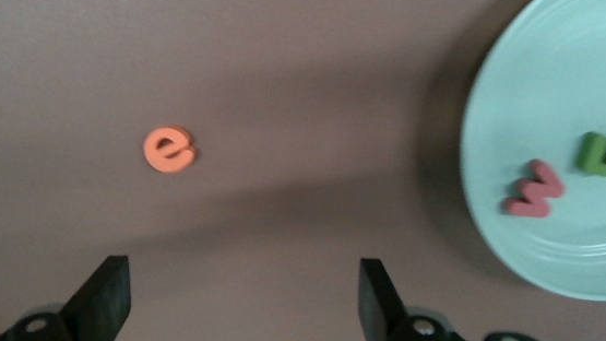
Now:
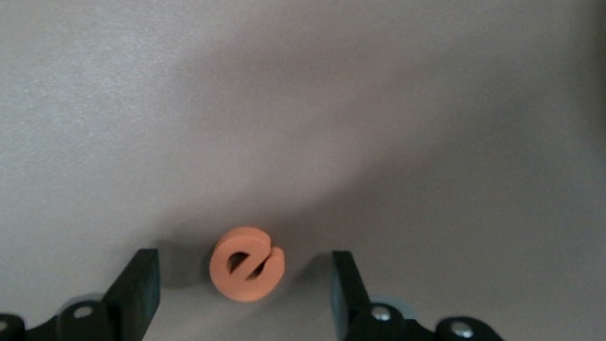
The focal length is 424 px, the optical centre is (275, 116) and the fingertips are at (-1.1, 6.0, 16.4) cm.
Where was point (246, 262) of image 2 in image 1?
[169, 146]
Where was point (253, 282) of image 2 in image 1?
[171, 160]
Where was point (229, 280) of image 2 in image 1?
[155, 154]
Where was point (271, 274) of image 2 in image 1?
[182, 159]
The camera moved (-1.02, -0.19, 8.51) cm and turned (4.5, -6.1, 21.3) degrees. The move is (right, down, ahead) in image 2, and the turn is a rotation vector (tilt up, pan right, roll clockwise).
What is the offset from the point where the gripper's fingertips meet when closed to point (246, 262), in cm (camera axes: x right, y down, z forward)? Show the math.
Match in image 1: (169, 146)
Lens distortion: small
Without the rotation = (169, 146) rotated by (-4.5, 6.1, -21.3) degrees = (238, 206)
Disparity in y = 206 - 262 = -56 px
Pixels from centre = 206 - 116 = 90 px
Depth = (focal length * move down - pixels from centre * move ahead) / disparity = (424 * (-0.19) - 90 * 8.51) / (-56) = (-80.56 - 765.9) / (-56) = -846.46 / (-56) = 15.1 cm
Right of the camera = (x - centre x) * depth / focal length = (246 - 275) * 15.1 / 424 = -1.0 cm
Down from the camera = (y - centre y) * depth / focal length = (262 - 116) * 15.1 / 424 = 5.2 cm
From the fingertips = (right, down, depth) - fingertips = (-1.0, 5.2, 15.1) - (-1.1, 6.0, 16.4) = (0.1, -0.8, -1.3) cm
Between the fingers? yes
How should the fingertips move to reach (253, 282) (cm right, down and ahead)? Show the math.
Match in image 1: (171, 160)
Lens distortion: small
Without the rotation = (171, 160) rotated by (-4.5, 6.1, -21.3) degrees = (245, 219)
Disparity in y = 219 - 282 = -63 px
Pixels from centre = 219 - 116 = 103 px
Depth = (focal length * move down - pixels from centre * move ahead) / disparity = (424 * (-0.19) - 103 * 8.51) / (-63) = (-80.56 - 876.53) / (-63) = -957.09 / (-63) = 15.2 cm
Right of the camera = (x - centre x) * depth / focal length = (253 - 275) * 15.2 / 424 = -0.8 cm
Down from the camera = (y - centre y) * depth / focal length = (282 - 116) * 15.2 / 424 = 6.0 cm
From the fingertips = (right, down, depth) - fingertips = (-0.8, 6.0, 15.2) - (-1.1, 6.0, 16.4) = (0.3, 0.0, -1.2) cm
Between the fingers? yes
